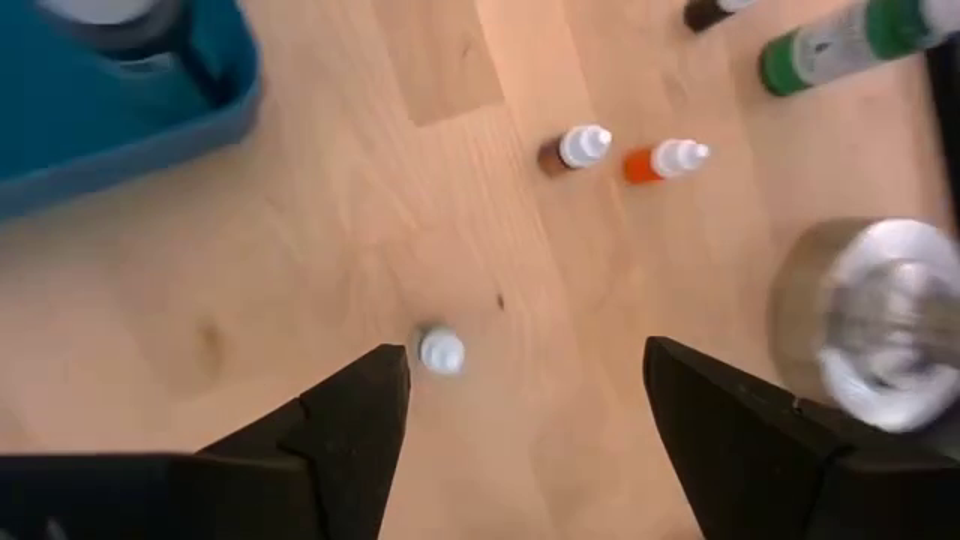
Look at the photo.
Tell me the gap between the fingertips and the small white-capped bottle near (440, 350).
[A] 5.7 centimetres
[B] 10.1 centimetres
[C] 3.2 centimetres
[D] 17.9 centimetres
B
The gripper tips — how far from the brown bottle near (578, 147)?
[A] 13.0 centimetres
[B] 22.7 centimetres
[C] 39.4 centimetres
A
